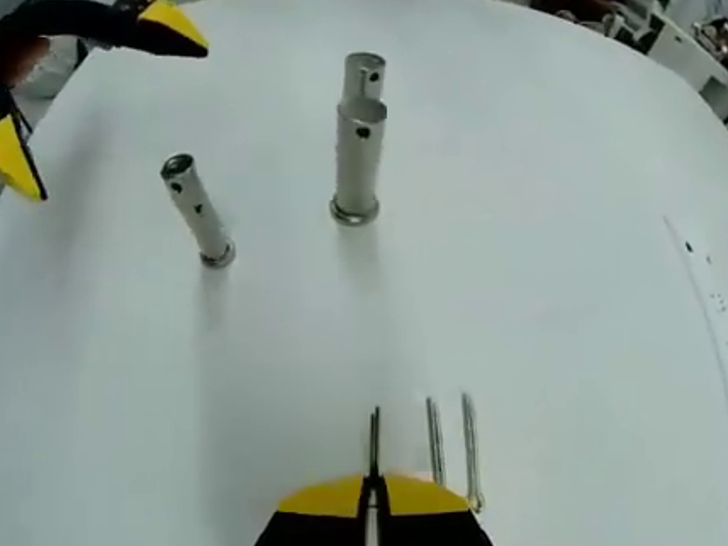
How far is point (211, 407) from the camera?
13.5 cm

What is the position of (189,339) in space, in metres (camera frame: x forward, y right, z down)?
(0.148, -0.080, 0.029)

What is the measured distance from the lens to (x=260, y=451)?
0.420 feet

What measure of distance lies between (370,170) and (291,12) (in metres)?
0.327

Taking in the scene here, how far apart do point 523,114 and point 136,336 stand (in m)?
0.312

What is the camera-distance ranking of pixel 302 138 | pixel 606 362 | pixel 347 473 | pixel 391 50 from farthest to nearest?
pixel 391 50, pixel 302 138, pixel 606 362, pixel 347 473

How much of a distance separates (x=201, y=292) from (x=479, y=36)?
398mm

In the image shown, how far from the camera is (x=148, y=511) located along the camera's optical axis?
0.108 m

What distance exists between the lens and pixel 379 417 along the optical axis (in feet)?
0.458

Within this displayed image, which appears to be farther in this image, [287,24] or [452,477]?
[287,24]

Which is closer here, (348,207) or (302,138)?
(348,207)

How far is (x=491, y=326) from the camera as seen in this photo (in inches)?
6.44

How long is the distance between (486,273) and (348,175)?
8.4 cm

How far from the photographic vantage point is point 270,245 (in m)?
0.175

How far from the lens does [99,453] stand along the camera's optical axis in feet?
0.381

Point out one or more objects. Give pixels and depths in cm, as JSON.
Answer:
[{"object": "cotter pin", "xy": [375, 434], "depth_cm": 13.6}]

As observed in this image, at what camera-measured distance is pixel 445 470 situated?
13.0cm

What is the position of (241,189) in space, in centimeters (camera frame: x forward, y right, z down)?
(19.2, -6.8, -4.9)
